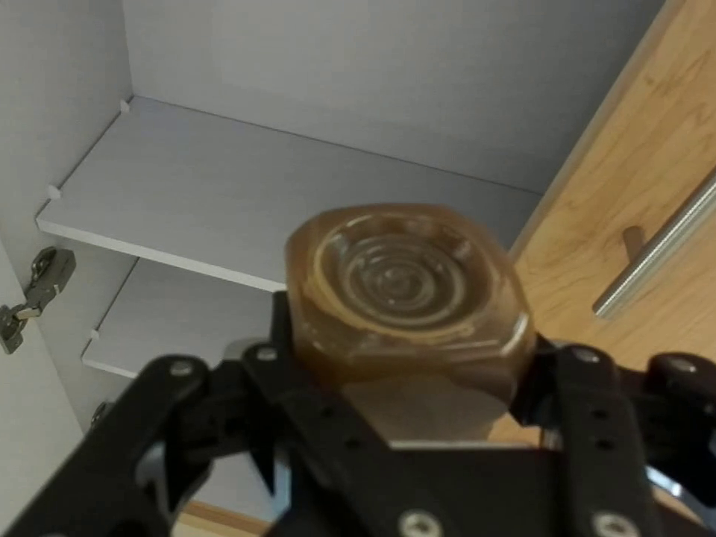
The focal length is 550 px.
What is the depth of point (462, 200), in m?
0.615
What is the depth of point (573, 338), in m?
0.353
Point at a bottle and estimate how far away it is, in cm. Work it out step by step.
Pixel: (415, 333)
Endpoints: (293, 327), (531, 317)
Apparent span = √((531 - 293)² + (327 - 317)²) = 238 px
Real span ≈ 5.6 cm
Depth = focal length · real span / apparent span = 550 · 5.6 / 238 = 12.9 cm
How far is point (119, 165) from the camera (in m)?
0.588
